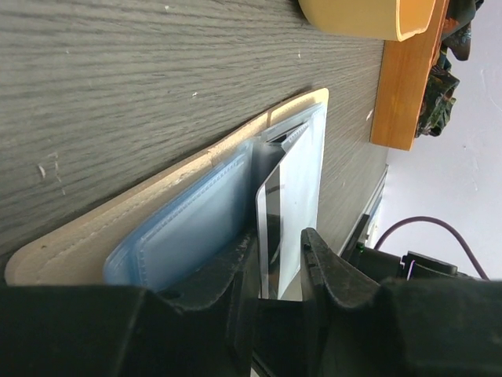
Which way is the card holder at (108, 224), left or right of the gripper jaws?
Left
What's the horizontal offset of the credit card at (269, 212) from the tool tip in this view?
Left 0.3 cm
